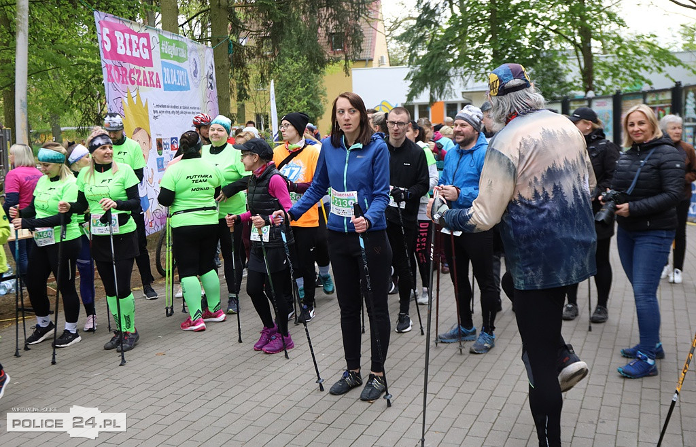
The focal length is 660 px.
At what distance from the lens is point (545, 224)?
11.0 ft

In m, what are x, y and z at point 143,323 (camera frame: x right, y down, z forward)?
(-2.37, 1.15, 7.62)

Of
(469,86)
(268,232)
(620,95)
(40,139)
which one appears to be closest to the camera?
(268,232)

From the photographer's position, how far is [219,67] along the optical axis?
48.1 ft

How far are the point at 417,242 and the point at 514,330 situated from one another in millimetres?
1529

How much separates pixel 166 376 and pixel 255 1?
1157 centimetres

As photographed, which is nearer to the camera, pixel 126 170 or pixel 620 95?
pixel 126 170

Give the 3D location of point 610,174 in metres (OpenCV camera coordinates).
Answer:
(2.56, -0.48, 6.41)

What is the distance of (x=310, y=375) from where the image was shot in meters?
5.55

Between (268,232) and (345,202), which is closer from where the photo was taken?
(345,202)

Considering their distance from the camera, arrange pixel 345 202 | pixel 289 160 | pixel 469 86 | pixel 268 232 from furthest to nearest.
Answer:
pixel 469 86 > pixel 289 160 > pixel 268 232 > pixel 345 202

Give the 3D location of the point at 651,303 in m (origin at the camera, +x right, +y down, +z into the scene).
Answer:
(2.37, 0.62, 5.14)

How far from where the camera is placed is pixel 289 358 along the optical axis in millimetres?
6035

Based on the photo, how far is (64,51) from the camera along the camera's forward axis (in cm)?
1579

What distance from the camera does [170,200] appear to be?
6660 millimetres

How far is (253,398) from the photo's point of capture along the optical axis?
5078 mm

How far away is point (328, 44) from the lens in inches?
647

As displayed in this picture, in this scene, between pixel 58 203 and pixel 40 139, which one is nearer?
pixel 58 203

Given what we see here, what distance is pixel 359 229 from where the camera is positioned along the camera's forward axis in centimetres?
444

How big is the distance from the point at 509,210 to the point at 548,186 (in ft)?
0.79

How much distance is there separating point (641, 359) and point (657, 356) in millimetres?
465

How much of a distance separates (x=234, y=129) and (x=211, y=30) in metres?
5.02

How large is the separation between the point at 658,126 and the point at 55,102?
54.9 feet
